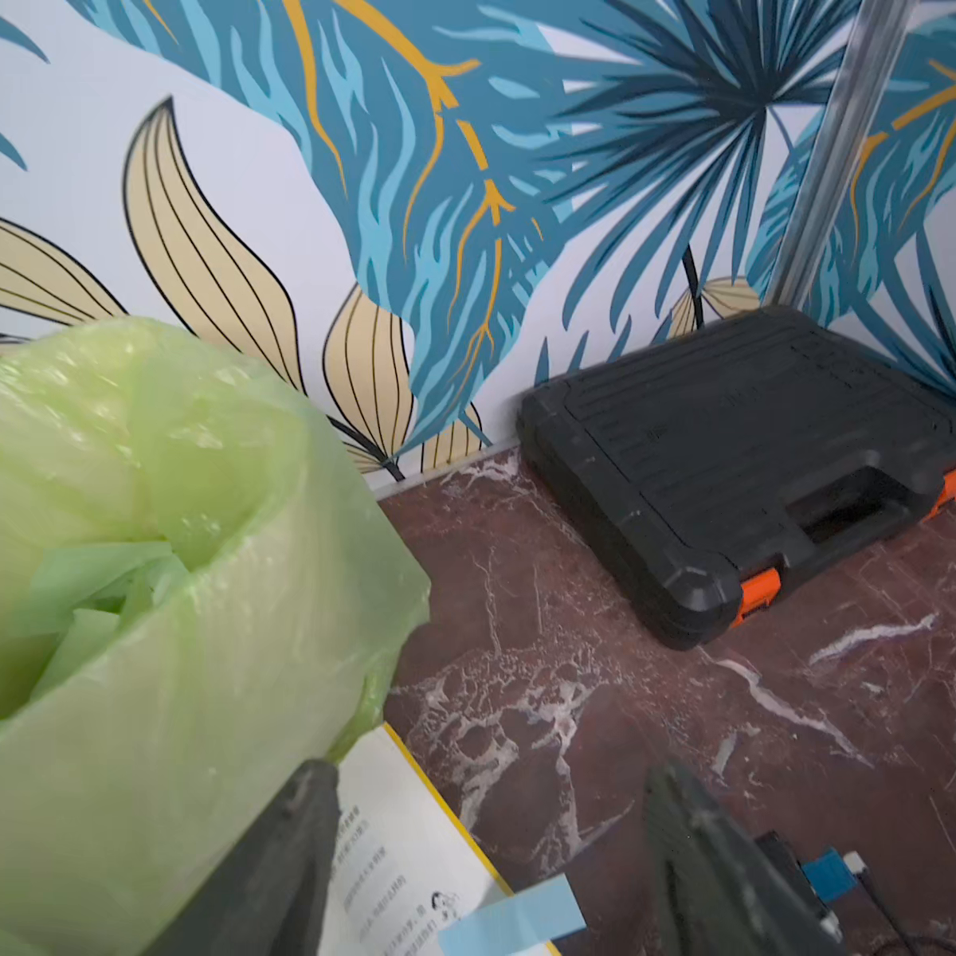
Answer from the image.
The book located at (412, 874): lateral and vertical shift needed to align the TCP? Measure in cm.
left: 3.7cm, down: 19.4cm
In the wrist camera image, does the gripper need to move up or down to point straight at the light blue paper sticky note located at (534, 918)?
down
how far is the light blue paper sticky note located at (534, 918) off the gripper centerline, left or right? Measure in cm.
right: 2.1cm
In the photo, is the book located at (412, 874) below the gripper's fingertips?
yes
